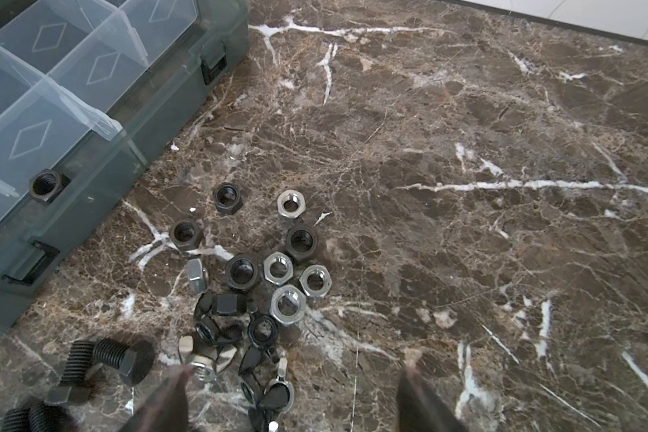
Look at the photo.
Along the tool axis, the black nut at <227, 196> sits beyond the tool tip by 17.0 cm.
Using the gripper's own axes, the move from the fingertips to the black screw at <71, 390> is 12.9 cm to the left, 8.4 cm down and 5.9 cm forward.
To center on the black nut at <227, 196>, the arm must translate left.
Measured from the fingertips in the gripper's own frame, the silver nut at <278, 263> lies 1.1 cm to the left, 5.2 cm down and 13.3 cm forward.
